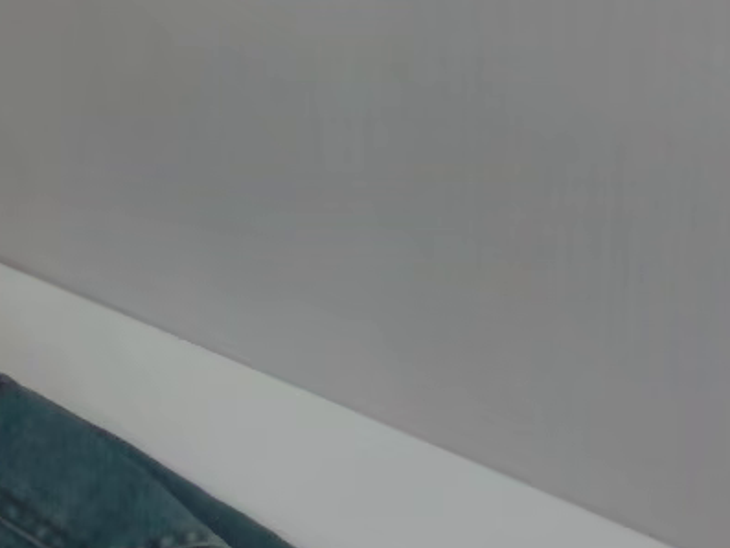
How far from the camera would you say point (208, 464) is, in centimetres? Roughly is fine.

45 centimetres

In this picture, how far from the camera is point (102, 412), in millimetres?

484 millimetres

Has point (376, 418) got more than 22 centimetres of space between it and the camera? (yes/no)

yes

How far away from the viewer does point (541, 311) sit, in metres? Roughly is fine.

0.38 metres

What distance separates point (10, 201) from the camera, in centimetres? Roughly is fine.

57 centimetres

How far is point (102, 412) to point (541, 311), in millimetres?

205 millimetres

